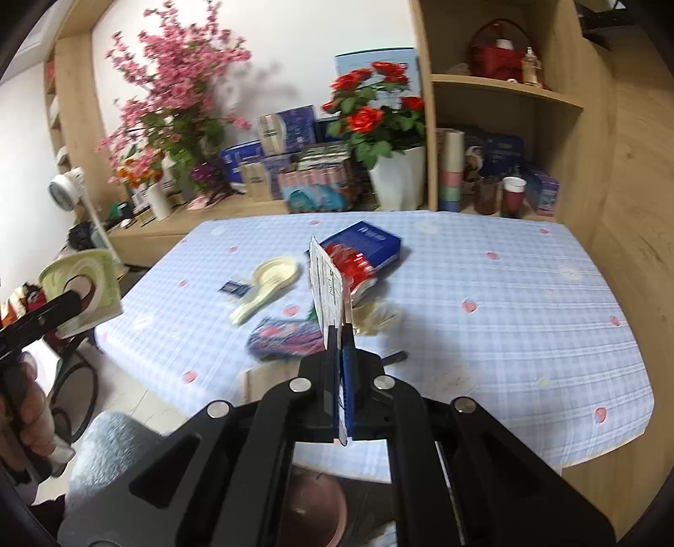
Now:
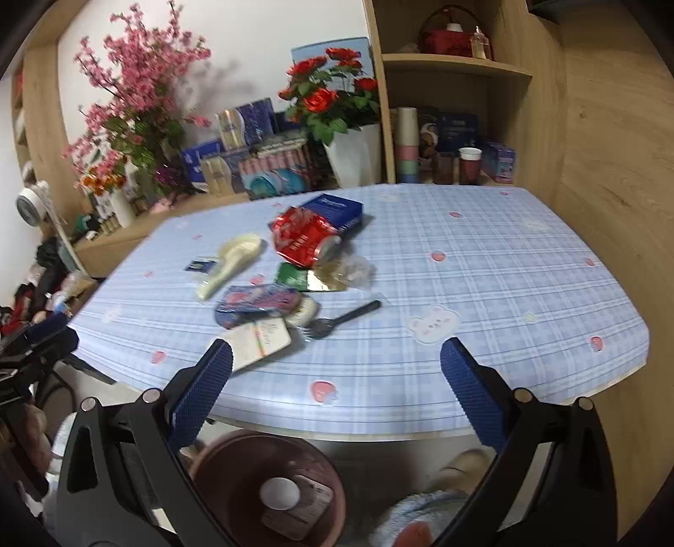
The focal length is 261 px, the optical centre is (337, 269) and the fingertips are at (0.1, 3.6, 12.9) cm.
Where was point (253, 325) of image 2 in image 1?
[284, 362]
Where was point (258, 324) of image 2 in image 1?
[289, 362]
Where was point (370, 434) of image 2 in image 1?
[377, 476]
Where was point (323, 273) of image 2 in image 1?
[356, 317]
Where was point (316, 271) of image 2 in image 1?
[349, 312]
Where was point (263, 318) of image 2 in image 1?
[294, 357]
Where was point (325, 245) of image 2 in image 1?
[361, 288]
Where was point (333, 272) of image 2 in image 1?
[366, 318]
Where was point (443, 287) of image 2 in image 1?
[469, 342]
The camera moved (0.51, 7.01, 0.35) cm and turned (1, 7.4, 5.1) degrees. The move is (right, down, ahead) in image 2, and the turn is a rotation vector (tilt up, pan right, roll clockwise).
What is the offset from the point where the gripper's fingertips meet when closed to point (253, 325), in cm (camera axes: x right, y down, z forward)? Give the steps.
In image 1: (284, 362)
Lens distortion: too large to triangulate
Depth by eye ≈ 31.1 cm
Right of the camera ≈ -10.6 cm
Down from the camera ≈ 7.0 cm
From the fingertips = (right, down, depth) - fingertips = (-10.6, 7.0, 31.1) - (0.1, 3.6, 12.9) = (-10.7, 3.4, 18.2) cm
Would closing now pinch that exact spot? no
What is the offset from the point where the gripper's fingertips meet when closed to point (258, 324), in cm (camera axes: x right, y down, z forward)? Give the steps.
In image 1: (289, 362)
Lens distortion: too large to triangulate
Depth by eye ≈ 31.0 cm
Right of the camera ≈ -9.8 cm
Down from the camera ≈ 6.8 cm
From the fingertips = (right, down, depth) - fingertips = (-9.8, 6.8, 31.0) - (0.1, 3.6, 12.9) = (-9.9, 3.2, 18.1) cm
Would closing now pinch that exact spot? no
